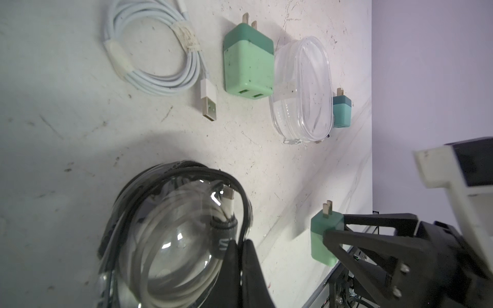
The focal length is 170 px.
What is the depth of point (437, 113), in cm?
47.9
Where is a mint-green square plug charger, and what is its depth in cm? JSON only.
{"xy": [249, 47], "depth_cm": 13.4}
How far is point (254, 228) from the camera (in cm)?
17.5
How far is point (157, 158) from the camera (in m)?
0.114
